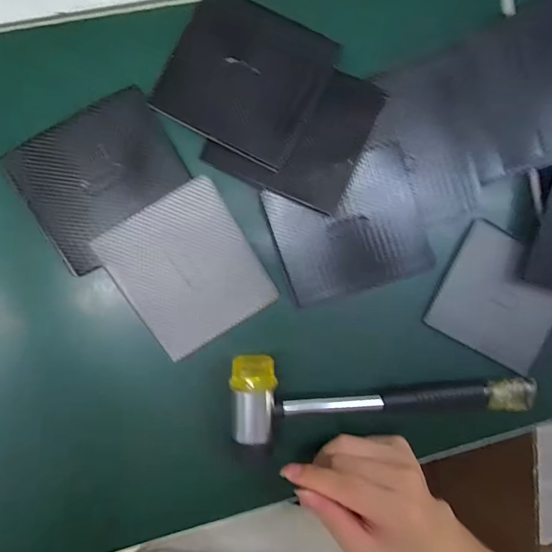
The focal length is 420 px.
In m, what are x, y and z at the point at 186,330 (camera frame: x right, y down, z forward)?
(-0.069, 0.042, 0.324)

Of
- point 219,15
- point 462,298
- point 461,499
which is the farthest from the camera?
point 461,499

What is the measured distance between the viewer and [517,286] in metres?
0.358

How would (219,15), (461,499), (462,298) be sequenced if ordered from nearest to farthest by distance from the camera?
(219,15) < (462,298) < (461,499)

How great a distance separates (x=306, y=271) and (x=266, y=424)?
0.121 m

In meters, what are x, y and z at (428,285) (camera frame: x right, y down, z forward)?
(0.126, 0.008, 0.342)

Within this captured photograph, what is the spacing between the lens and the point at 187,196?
31.1 centimetres

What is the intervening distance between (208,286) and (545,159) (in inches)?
10.98

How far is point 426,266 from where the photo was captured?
33.6 centimetres

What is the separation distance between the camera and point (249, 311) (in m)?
0.327

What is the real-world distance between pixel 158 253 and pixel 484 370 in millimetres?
279

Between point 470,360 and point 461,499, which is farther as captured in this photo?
point 461,499

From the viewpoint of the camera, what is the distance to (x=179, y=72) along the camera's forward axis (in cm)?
31.6

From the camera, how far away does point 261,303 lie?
328 millimetres

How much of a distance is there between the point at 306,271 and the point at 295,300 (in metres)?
0.025

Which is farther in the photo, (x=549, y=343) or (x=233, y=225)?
(x=549, y=343)

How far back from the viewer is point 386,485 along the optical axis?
0.280 metres

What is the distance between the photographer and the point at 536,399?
34.0 centimetres

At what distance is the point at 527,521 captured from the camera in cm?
54.6

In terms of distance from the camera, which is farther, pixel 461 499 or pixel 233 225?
pixel 461 499

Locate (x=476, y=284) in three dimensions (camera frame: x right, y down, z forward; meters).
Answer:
(0.171, 0.007, 0.352)

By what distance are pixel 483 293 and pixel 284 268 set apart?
0.175m

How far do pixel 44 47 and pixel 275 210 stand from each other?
20.3cm
